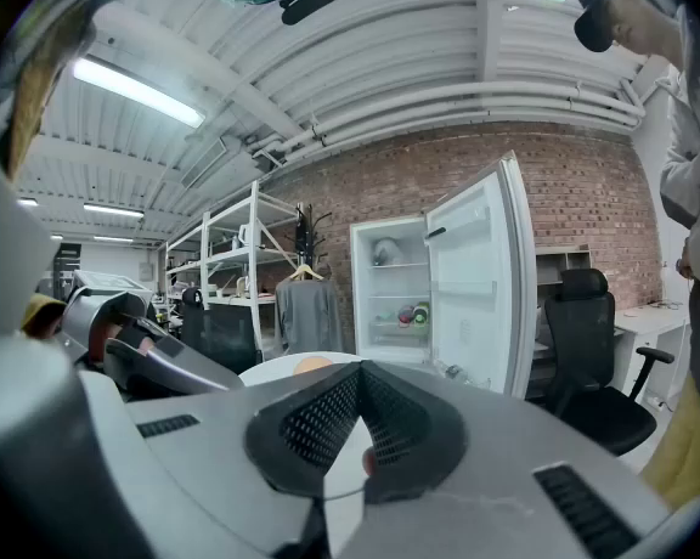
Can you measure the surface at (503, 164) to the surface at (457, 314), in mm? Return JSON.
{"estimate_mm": 548}
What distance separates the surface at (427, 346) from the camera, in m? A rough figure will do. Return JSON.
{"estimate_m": 1.02}
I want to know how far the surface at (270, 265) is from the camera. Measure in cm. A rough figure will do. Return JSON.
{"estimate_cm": 221}
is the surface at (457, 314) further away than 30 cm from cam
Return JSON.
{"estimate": true}
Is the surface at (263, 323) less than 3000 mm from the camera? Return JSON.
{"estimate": true}
